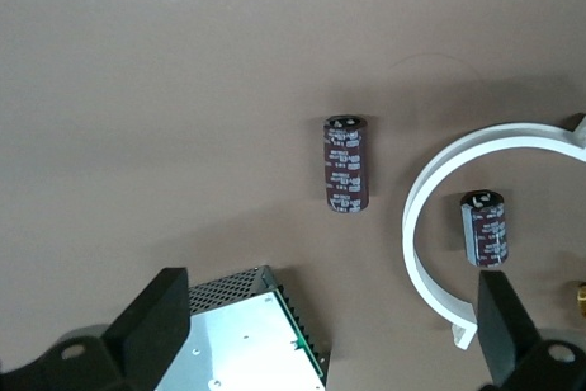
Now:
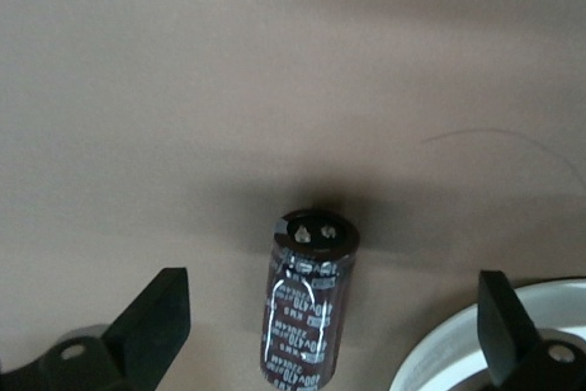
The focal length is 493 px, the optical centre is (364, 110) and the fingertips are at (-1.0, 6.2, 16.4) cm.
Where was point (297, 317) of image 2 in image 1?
[342, 167]
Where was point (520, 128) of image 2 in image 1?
[442, 50]
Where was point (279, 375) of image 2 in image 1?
[339, 203]
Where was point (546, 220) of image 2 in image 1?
[462, 97]
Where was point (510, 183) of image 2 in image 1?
[440, 80]
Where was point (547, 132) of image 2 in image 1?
[456, 50]
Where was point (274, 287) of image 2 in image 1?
[328, 154]
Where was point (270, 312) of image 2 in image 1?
[329, 169]
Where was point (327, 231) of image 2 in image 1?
[350, 122]
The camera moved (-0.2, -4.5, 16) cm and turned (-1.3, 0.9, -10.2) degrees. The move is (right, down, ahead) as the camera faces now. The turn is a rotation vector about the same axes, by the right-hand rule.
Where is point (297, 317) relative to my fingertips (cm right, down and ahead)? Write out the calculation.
Match in image 1: (342, 167)
Lens distortion: small
With the camera's turn undone = (342, 167) rotated by (1.3, -0.9, 10.2) degrees = (326, 150)
Shift in y = 150 − 317 = -167 px
Pixels from centre = 150 − 110 = 40 px
Depth = (focal length × move down − pixels from centre × move ahead) ÷ shift = (493 × (-4.5) − 40 × 16) ÷ (-167) = (-2218.5 − 640) ÷ (-167) = -2858.5 ÷ (-167) = 17.1 cm
Right of the camera = (x − centre x) × depth ÷ focal length = (297 − 364) × 17.1 ÷ 493 = -2.3 cm
Down from the camera = (y − centre y) × depth ÷ focal length = (317 − 110) × 17.1 ÷ 493 = 7.2 cm
Offset = (right, down, depth) − fingertips = (-2.3, 7.2, 17.1) − (-1.0, 6.2, 16.4) = (-1.3, 1.0, 0.7) cm
If I closed now, would that point be between the fingertips? maybe
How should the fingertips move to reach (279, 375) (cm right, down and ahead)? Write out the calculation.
Match in image 1: (339, 203)
Lens distortion: small
With the camera's turn undone = (339, 203) rotated by (1.3, -0.9, 10.2) degrees = (316, 185)
Shift in y = 185 − 375 = -190 px
Pixels from centre = 185 − 110 = 75 px
Depth = (focal length × move down − pixels from centre × move ahead) ÷ shift = (493 × (-4.5) − 75 × 16) ÷ (-190) = (-2218.5 − 1200) ÷ (-190) = -3418.5 ÷ (-190) = 18.0 cm
Right of the camera = (x − centre x) × depth ÷ focal length = (279 − 364) × 18.0 ÷ 493 = -3.1 cm
Down from the camera = (y − centre y) × depth ÷ focal length = (375 − 110) × 18.0 ÷ 493 = 9.7 cm
Offset = (right, down, depth) − fingertips = (-3.1, 9.7, 18.0) − (-1.0, 6.2, 16.4) = (-2.1, 3.5, 1.6) cm
If I closed now, would that point be between the fingertips? no
